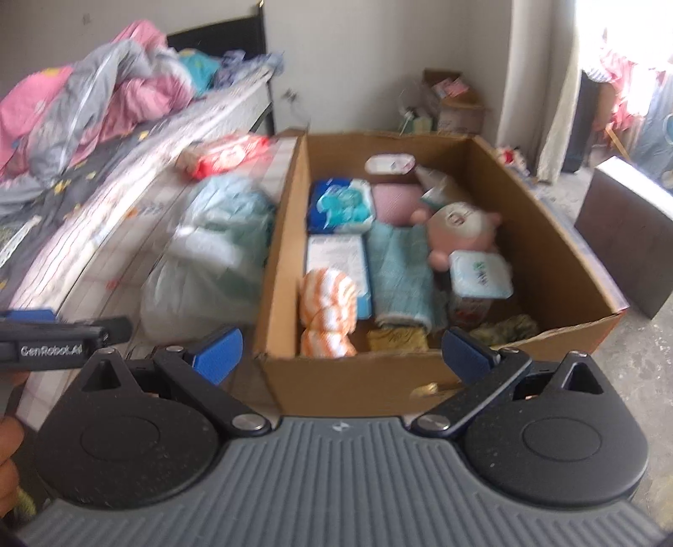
Prompt: Depth estimate for the box at (560, 269), please. (in centimetres) A rough figure will do.
Response: 27 cm

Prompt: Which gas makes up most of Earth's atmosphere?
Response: Nitrogen

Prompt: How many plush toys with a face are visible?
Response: One

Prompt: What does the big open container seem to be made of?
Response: Cardboard

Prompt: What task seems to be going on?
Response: Packing or unpacking household items

Prompt: I want the one farther from the camera, the surface at (349, 27) or the rolled teal towel at (400, 274).
Response: the surface at (349, 27)

